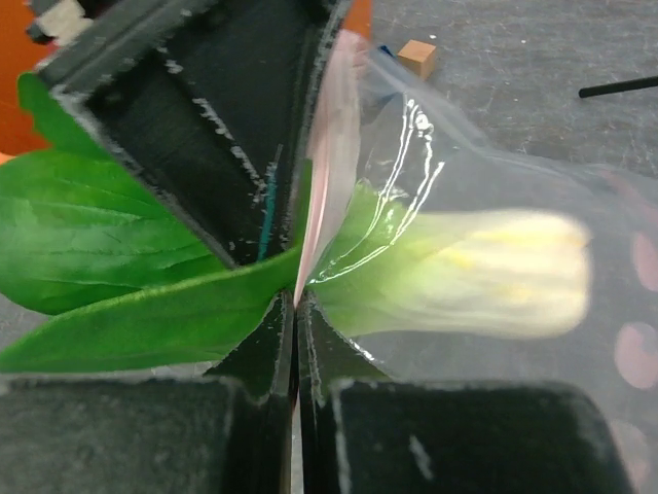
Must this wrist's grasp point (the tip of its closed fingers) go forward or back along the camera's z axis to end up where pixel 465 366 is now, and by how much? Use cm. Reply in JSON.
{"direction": "forward", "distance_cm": 16.7}

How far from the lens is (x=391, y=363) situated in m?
0.321

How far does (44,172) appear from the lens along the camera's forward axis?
140 mm

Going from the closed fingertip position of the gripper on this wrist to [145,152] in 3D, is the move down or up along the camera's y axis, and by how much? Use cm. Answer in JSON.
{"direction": "up", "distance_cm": 4.1}

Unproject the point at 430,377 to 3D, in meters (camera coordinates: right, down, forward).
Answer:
(0.070, 0.091, 0.314)

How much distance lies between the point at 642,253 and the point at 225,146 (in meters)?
0.347

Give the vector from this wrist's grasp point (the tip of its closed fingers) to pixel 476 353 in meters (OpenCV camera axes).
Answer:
(0.115, 0.058, 0.172)

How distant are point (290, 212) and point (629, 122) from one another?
16.39 inches

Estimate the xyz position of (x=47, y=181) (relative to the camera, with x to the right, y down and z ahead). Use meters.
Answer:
(-0.093, -0.022, 0.140)

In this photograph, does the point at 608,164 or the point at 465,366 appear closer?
the point at 465,366

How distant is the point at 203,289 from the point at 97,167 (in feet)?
0.192

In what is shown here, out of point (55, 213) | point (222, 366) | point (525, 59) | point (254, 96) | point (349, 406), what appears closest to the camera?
point (349, 406)

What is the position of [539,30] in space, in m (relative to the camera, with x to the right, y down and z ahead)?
(0.233, -0.240, 0.506)

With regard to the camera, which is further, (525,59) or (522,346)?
(525,59)

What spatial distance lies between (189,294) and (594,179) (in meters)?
0.378

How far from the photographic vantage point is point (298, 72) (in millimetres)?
118

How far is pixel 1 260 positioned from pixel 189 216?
0.234 feet

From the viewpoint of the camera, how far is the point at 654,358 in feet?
1.027

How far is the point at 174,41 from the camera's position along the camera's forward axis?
9.8 centimetres

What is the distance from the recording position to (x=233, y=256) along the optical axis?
13.6 centimetres

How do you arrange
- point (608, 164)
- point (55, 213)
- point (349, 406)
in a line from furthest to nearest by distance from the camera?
point (608, 164) → point (55, 213) → point (349, 406)

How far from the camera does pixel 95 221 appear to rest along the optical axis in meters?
0.142

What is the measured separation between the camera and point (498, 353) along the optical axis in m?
0.321

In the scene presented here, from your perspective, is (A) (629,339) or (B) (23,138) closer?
(A) (629,339)

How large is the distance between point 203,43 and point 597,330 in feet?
1.083

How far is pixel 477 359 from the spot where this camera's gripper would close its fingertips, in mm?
214

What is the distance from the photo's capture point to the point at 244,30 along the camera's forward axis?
107 millimetres
